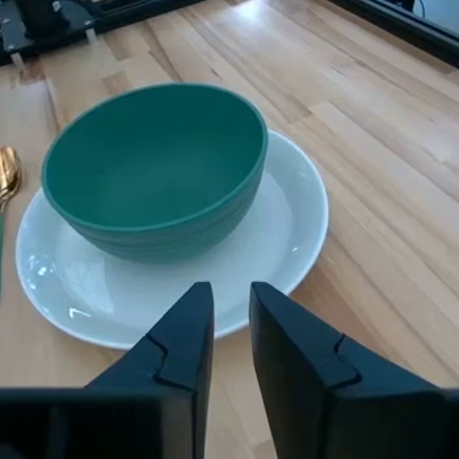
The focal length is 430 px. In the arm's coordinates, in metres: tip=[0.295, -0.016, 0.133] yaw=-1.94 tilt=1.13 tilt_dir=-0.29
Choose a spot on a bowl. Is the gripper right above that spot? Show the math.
Bowl: at (154, 158)
Spot straight below the gripper: below the image
Offset right in the image: about -0.065 m
Offset up in the image: about 0.218 m
Image right, in the arm's axes = (cos(yaw), sin(yaw)) = (cos(-1.94), sin(-1.94)) = (-0.361, -0.933)
Image up, in the arm's axes = (-sin(yaw), cos(yaw)) = (0.933, -0.361)
Move = offset right * image right + offset up * image up = -0.065 * (-0.361, -0.933) + 0.218 * (0.933, -0.361) = (0.227, -0.018) m
New position = tip + move = (0.295, -0.016) + (0.227, -0.018) = (0.522, -0.034) m
Distance to move = sqrt(0.227^2 + (-0.018)^2) = 0.228 m
Lined up (within 0.02 m)? 0.228 >= 0.02, so no
